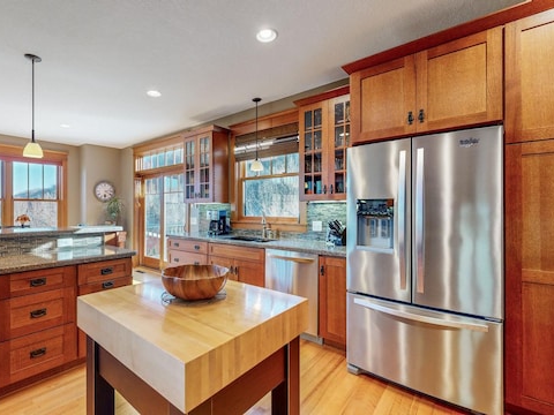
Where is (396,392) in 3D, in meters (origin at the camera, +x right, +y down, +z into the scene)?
(0.82, 1.31, 2.19)

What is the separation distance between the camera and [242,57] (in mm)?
2625

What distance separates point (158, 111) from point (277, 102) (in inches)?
65.9

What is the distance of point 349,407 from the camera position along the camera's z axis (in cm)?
199

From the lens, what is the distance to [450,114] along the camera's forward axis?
2059 millimetres

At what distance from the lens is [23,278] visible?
1.84 m

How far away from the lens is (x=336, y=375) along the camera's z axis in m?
2.35

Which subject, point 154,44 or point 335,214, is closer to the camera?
point 154,44

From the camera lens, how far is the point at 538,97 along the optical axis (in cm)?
186

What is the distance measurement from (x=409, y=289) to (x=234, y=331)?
1587 millimetres

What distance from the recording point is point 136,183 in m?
6.07

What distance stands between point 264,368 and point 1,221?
6418mm

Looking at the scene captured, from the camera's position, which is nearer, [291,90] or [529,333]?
[529,333]

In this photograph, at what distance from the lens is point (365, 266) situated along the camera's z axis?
7.53 ft

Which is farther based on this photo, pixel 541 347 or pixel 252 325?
pixel 541 347

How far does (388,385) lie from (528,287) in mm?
1118

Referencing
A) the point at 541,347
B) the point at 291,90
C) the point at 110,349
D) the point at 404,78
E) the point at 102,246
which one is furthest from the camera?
the point at 291,90

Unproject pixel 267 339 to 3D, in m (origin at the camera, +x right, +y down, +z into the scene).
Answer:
(-0.04, 0.45, 1.01)

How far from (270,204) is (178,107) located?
71.6 inches

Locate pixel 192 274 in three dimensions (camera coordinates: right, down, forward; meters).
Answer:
(-0.43, 0.34, 1.44)

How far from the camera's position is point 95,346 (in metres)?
1.14

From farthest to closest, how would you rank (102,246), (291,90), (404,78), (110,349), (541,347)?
(291,90)
(102,246)
(404,78)
(541,347)
(110,349)

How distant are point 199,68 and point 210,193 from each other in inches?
69.4
